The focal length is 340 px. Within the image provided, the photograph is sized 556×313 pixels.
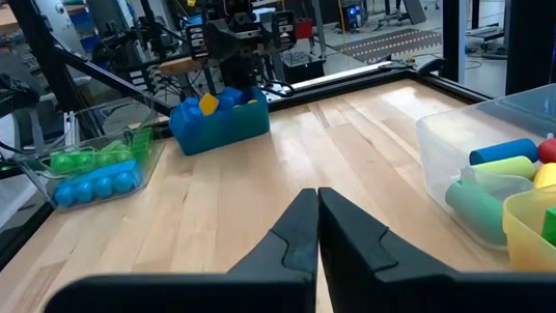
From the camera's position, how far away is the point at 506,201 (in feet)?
0.783

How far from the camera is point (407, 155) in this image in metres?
0.444

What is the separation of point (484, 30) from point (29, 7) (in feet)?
15.002

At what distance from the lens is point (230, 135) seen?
2.106ft

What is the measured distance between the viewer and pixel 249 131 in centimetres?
64.6

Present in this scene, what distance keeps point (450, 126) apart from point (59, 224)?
549 mm

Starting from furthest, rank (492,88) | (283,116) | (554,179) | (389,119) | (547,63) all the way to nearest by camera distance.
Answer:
(492,88)
(547,63)
(283,116)
(389,119)
(554,179)

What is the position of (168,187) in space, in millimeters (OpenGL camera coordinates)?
(-169, -47, -524)

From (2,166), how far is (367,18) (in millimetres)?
5332

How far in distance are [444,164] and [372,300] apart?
278mm

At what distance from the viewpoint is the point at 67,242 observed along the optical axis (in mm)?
439

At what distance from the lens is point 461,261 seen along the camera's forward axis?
277 millimetres

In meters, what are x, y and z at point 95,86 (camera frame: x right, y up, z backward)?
(-0.402, 0.154, -0.743)

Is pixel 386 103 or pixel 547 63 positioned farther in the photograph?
pixel 547 63

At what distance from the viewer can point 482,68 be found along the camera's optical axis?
3239mm

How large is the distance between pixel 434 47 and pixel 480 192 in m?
3.929

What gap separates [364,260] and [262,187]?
38.9cm

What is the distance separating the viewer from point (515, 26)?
1704 mm

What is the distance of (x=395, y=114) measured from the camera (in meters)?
0.588

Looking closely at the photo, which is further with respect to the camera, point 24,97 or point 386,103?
point 24,97

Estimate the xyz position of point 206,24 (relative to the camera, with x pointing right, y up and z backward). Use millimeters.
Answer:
(-111, 207, -526)

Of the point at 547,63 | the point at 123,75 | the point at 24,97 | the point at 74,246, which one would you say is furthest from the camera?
the point at 123,75

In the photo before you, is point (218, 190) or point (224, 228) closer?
point (224, 228)
